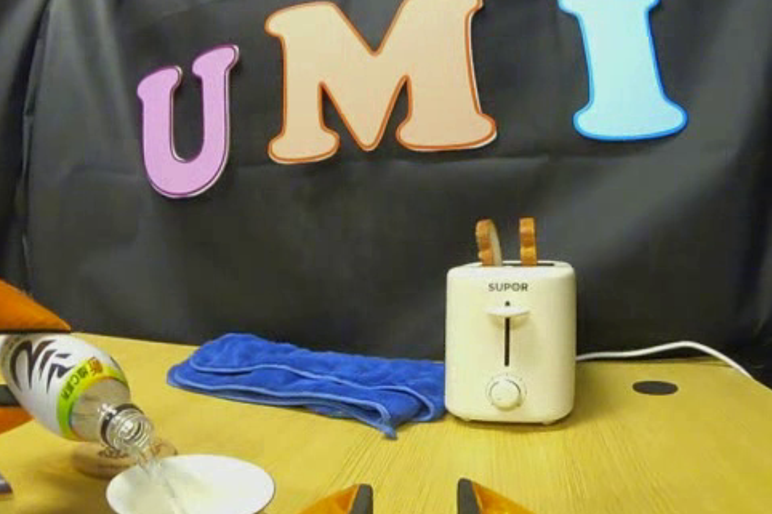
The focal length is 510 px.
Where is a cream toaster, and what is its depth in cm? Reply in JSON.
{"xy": [510, 343], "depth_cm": 47.7}
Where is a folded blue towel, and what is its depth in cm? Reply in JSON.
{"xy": [306, 383], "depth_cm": 55.9}
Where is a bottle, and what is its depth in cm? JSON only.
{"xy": [66, 383], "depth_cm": 19.4}
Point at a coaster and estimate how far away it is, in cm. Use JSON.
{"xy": [93, 461], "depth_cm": 33.9}
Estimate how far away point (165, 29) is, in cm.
99.8
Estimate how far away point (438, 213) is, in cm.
82.9
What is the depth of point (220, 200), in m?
0.94
